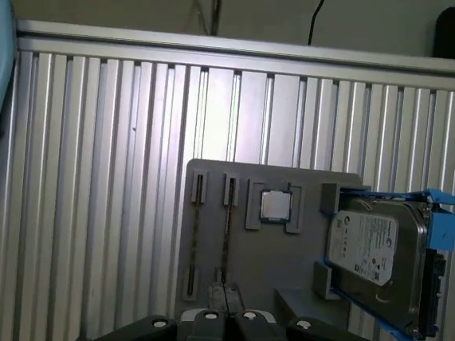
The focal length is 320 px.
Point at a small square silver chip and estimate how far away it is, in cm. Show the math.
Position in the image: (275, 206)
Opposite edges: (274, 221), (276, 190)
Apparent size = √((276 − 274)² + (221 − 190)²) = 31 px
Actual size ≈ 3.5 cm
Depth = focal length × actual size ÷ apparent size = 320 × 3.5 ÷ 31 = 36.1 cm
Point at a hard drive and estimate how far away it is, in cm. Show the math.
Position in the image: (375, 254)
Opposite edges: (379, 317), (392, 197)
Apparent size = √((392 − 379)² + (317 − 197)²) = 121 px
Actual size ≈ 10.1 cm
Depth = focal length × actual size ÷ apparent size = 320 × 10.1 ÷ 121 = 26.7 cm
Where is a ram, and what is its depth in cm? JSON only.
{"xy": [225, 232], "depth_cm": 36.4}
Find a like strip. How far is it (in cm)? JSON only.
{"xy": [194, 238], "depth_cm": 36.3}
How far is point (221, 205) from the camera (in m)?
0.364
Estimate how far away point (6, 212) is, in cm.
37.1
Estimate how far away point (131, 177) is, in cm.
37.3
